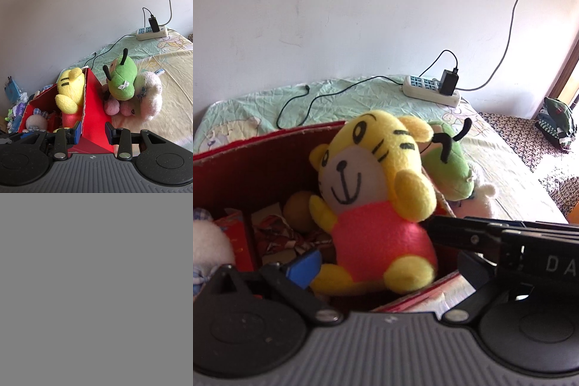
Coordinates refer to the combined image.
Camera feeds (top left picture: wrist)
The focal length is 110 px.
Of the pair the spot at pixel column 42, row 32 and the green toy at column 123, row 80, the one farther out is the spot at pixel column 42, row 32.
In this image, the depth of the spot at pixel column 153, row 86 is roughly 0.215 meters.
The spot at pixel column 87, row 18 appears at a camera distance of 0.507 meters.
The z-distance from the camera to the spot at pixel column 122, row 42 is 0.545 meters.
The Euclidean distance from the spot at pixel column 10, row 77 to the spot at pixel column 42, row 32 measures 0.542 meters.
Of the spot at pixel column 129, row 111 and the spot at pixel column 10, row 77, the more distant from the viewpoint is the spot at pixel column 10, row 77.
